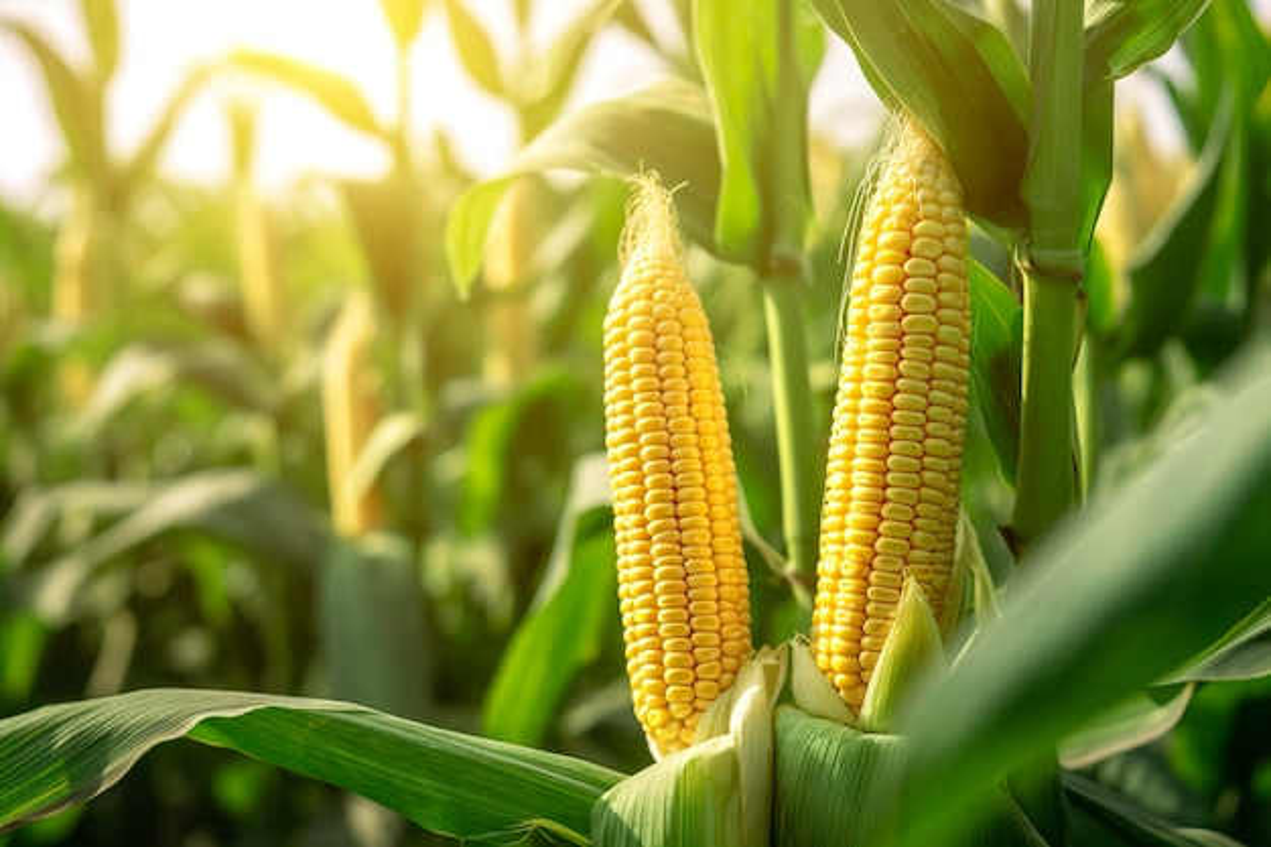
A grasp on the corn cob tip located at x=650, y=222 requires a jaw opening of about 1.8cm.
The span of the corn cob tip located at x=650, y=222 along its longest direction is 2.7cm.
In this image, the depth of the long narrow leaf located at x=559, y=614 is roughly 87.7cm.
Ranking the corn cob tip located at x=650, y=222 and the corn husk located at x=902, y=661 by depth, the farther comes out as the corn cob tip.
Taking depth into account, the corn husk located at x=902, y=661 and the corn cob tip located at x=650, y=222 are 17.8cm apart.
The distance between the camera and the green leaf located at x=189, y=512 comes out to 111.2cm.
